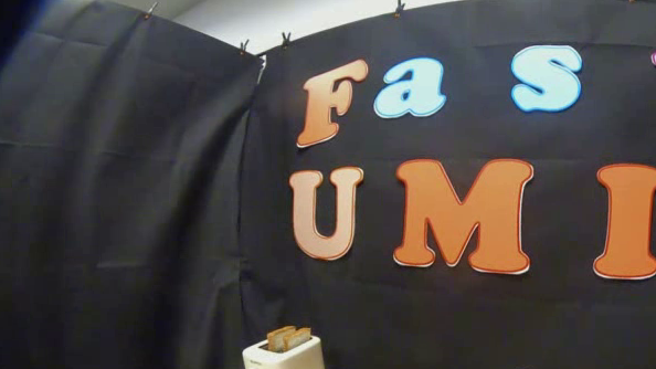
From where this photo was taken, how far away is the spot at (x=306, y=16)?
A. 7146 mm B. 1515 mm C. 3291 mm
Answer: B
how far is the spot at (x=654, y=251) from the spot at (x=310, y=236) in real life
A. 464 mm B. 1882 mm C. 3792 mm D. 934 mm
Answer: D
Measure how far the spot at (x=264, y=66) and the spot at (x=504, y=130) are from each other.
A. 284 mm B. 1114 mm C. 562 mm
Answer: B
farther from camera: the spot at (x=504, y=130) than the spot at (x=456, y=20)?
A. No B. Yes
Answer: A
